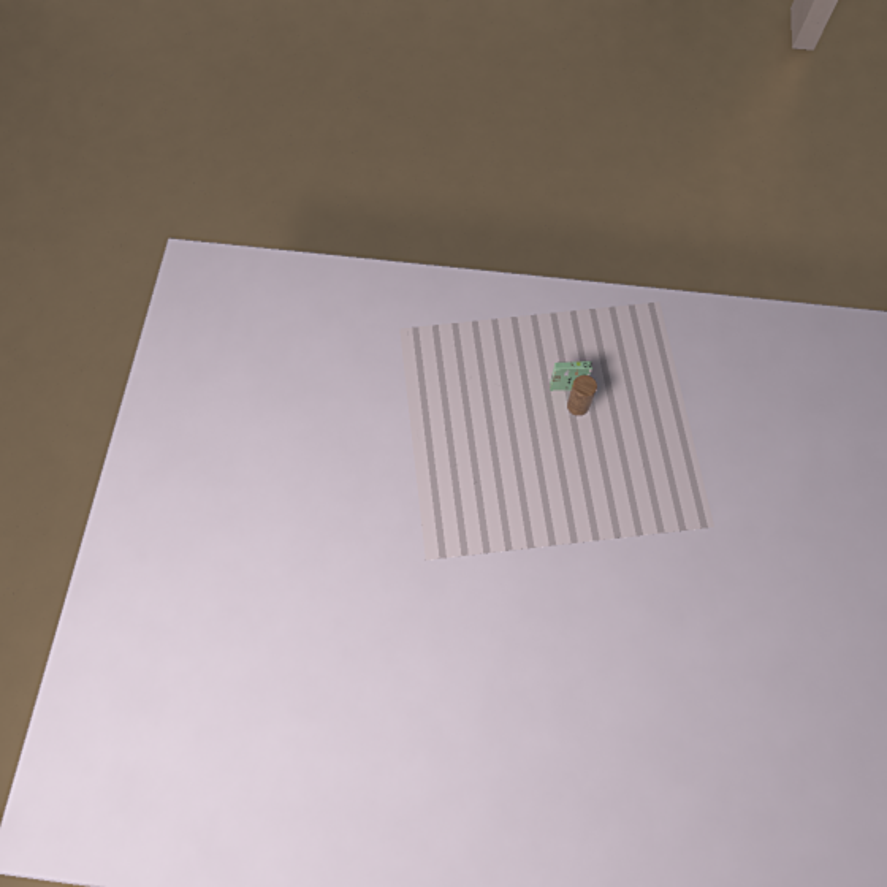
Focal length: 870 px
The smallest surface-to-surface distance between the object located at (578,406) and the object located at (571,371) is 7 mm.
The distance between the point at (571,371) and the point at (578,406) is 40 mm.
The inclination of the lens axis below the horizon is 68°.
